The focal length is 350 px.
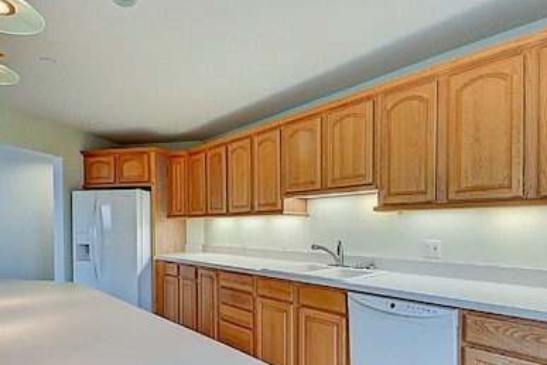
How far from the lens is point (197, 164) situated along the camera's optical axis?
408 cm

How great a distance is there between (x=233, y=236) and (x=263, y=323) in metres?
1.55

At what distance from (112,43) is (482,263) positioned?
263cm

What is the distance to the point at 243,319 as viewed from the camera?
8.93 ft

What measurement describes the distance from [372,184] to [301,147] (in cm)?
75

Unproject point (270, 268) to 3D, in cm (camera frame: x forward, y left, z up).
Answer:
(272, 1, -70)

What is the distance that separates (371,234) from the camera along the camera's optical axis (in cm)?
252

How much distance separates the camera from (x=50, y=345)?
1.01 meters

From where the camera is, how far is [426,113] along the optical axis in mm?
2023

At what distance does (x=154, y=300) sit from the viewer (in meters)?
3.96

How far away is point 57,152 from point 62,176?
0.27m

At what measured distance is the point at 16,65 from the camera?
2.84 m

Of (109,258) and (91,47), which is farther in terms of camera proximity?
(109,258)

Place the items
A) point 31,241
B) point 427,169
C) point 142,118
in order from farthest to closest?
point 31,241 > point 142,118 > point 427,169

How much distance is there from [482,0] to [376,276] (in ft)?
5.27

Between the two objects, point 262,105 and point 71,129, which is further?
point 71,129

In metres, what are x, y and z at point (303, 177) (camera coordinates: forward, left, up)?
(2.77, -0.25, 0.02)

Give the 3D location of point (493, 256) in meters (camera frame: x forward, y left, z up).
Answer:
(1.86, -1.28, -0.43)

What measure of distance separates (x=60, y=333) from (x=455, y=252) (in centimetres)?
204

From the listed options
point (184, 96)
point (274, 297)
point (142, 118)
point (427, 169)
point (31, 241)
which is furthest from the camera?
point (31, 241)

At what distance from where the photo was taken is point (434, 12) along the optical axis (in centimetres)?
188

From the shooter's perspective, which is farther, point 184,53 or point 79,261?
point 79,261

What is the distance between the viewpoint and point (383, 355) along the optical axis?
171 cm
